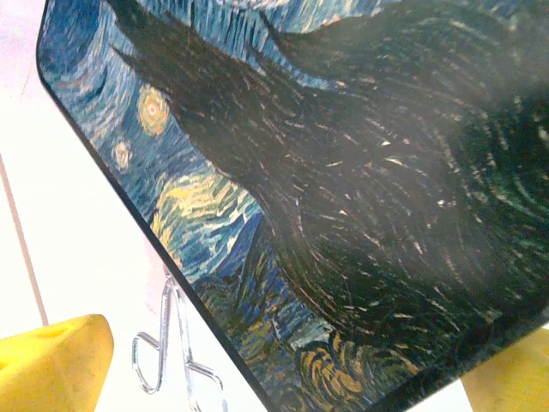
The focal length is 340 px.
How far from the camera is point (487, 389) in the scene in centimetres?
7.8

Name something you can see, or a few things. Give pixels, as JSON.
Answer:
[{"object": "dark Starry-Night box", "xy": [343, 189]}]

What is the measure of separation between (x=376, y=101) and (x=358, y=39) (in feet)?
0.04

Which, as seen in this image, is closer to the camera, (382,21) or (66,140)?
(382,21)

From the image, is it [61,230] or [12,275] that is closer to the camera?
[61,230]

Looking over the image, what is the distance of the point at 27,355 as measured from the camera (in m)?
0.07

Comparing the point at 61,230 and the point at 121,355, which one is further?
the point at 61,230

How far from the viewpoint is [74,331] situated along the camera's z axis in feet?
0.26

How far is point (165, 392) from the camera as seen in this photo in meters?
0.26

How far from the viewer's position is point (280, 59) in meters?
0.07

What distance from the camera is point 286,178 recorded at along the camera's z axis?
7.8 centimetres

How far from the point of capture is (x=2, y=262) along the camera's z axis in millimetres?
403

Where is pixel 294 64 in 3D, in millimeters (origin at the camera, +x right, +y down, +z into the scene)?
(4, -30, 73)

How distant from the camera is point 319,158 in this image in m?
0.07

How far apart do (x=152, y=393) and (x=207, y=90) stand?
267 mm

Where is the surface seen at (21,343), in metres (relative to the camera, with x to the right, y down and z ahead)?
(-0.056, 0.031, 0.075)

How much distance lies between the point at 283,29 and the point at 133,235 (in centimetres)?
22.6

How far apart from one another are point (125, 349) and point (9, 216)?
0.26m
